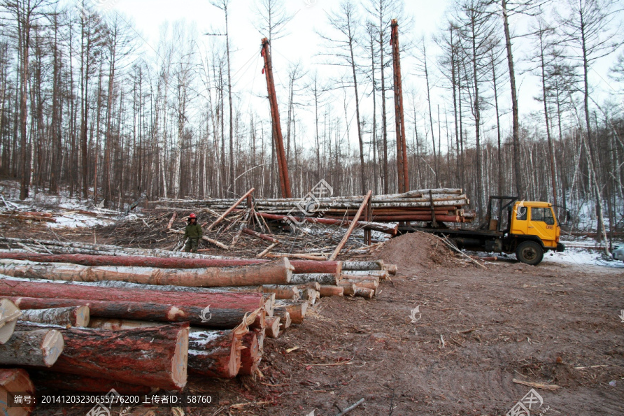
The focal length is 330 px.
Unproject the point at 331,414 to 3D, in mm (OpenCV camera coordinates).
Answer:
(167, 1728, 2770)

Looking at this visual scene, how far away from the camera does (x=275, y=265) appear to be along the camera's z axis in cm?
478

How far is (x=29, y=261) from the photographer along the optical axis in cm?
592

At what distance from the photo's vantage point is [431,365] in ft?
12.1

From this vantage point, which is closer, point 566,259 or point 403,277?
point 403,277

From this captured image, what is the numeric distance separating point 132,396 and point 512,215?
44.5 feet

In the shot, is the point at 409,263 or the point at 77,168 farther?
the point at 77,168

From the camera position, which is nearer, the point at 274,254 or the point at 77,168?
the point at 274,254

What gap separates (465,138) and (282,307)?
37084 millimetres

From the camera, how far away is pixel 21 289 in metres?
3.89

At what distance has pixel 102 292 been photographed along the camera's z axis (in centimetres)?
372

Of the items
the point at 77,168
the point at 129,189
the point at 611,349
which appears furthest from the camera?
the point at 129,189

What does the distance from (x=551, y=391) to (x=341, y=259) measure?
6899 mm

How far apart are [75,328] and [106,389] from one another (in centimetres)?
55

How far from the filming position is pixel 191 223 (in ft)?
33.5

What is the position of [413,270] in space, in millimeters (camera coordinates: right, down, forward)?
(2809, 1737, 9125)

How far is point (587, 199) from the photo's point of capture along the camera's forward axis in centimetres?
3556

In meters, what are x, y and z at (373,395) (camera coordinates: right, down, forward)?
(0.56, 1.73, 3.05)

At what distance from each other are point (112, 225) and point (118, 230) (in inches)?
50.5

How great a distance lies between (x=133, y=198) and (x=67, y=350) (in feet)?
103

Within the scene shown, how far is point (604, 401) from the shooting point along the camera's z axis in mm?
3007

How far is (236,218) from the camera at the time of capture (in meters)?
13.0

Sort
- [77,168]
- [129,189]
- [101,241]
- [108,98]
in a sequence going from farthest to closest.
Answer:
[129,189] > [77,168] > [108,98] > [101,241]
